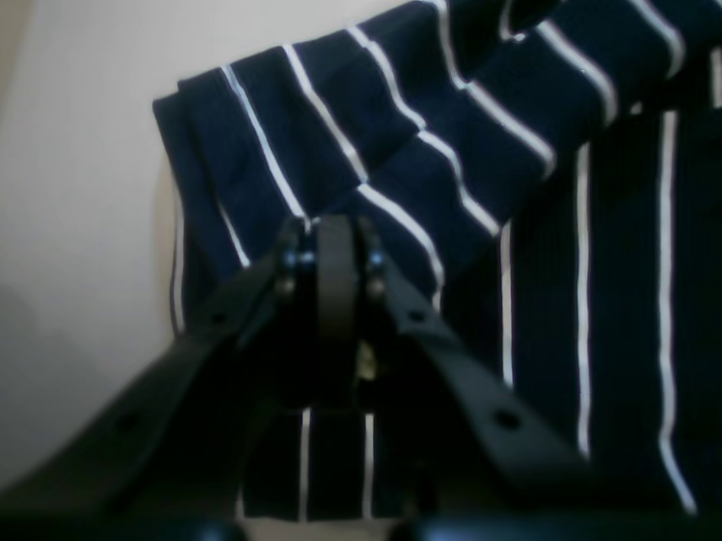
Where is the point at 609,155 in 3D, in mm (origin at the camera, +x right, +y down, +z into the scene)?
(90, -42, 174)

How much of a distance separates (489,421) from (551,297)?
128mm

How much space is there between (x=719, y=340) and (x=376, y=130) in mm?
146

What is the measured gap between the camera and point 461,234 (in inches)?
6.63

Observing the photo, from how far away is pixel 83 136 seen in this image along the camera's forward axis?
20.4 cm

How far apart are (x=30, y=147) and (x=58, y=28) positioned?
58 millimetres

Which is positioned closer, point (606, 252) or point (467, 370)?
point (467, 370)

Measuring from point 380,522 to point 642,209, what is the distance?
15.5 centimetres

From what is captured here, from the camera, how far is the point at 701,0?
0.16 meters

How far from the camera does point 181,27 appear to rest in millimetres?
196

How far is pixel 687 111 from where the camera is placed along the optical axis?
0.17m

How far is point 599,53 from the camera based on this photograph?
165mm

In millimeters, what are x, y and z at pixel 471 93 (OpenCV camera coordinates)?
(41, -67, 175)

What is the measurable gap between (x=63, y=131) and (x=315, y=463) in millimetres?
191

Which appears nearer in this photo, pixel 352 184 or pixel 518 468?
pixel 518 468

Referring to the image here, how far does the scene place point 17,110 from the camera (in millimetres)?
209

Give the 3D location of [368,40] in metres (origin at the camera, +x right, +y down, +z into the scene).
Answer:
(0.002, -0.091, 0.182)

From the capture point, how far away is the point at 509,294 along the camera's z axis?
180 millimetres

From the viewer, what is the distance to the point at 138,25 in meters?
0.20

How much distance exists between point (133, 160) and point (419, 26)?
13.5 centimetres

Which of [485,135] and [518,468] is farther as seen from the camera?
[485,135]
